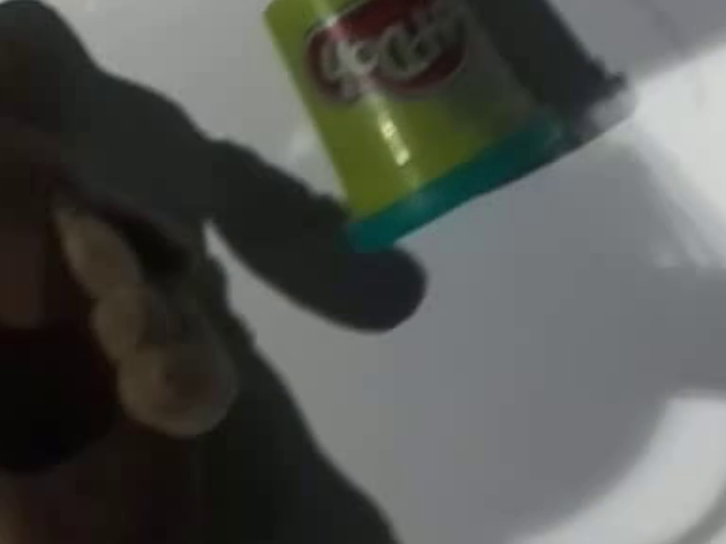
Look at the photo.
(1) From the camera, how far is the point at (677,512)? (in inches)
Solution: 14.3 in
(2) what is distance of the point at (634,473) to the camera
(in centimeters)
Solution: 36.1 cm
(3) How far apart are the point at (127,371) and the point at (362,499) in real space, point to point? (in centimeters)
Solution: 11.5 cm
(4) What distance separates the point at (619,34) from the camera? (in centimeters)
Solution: 31.9 cm
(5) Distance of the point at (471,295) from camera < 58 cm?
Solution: yes
